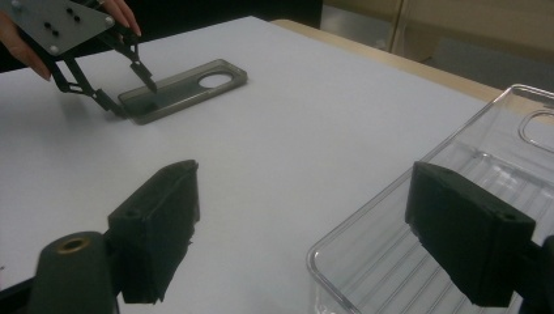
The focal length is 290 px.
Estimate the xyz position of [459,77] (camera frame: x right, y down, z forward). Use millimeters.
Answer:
(297, -129, 459)

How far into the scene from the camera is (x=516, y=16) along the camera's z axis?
1.23 meters

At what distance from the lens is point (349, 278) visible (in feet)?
0.64

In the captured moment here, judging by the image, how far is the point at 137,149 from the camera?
0.30 meters

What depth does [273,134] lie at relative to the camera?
12.62 inches

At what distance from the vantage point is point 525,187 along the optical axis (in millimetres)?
240

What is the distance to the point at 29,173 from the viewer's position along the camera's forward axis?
0.905ft

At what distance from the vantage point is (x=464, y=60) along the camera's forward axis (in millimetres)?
2009

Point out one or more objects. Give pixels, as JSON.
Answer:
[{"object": "brass-coloured pivot ring", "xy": [72, 246]}]

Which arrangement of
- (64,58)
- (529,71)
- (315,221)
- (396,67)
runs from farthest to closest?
1. (529,71)
2. (396,67)
3. (64,58)
4. (315,221)

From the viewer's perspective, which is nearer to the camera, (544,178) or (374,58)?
(544,178)

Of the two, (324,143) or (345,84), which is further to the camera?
(345,84)

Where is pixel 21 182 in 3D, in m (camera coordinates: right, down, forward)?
(-0.242, 0.024, 0.267)

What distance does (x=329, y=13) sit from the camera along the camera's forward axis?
2.75m

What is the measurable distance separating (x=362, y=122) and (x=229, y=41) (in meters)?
0.33

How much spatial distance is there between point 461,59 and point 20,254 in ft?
8.16

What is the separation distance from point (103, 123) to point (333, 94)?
0.29m

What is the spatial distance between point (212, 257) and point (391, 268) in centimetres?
12.9
